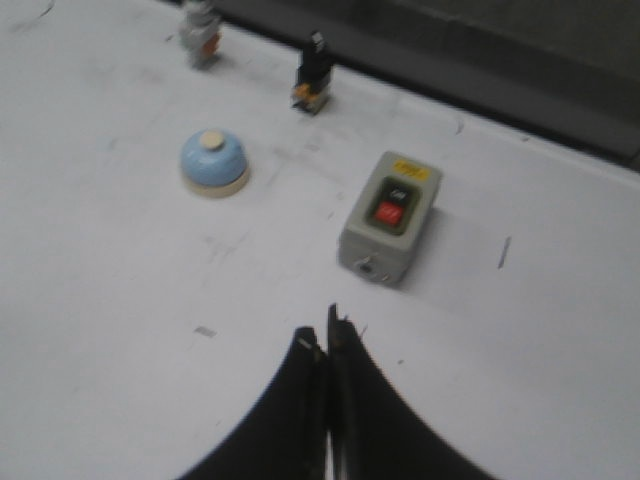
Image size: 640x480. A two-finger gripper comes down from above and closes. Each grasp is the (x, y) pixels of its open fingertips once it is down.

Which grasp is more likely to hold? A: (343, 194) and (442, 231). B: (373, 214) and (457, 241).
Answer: A

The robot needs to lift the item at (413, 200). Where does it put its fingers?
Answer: [[347, 201], [432, 237]]

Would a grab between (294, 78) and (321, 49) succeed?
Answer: Yes

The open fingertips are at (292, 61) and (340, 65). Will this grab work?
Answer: Yes

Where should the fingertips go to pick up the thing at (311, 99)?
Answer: [[289, 62], [342, 68]]

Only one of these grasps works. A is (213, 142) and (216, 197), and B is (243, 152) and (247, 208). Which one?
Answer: A

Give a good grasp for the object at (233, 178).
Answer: [[173, 164], [254, 170]]

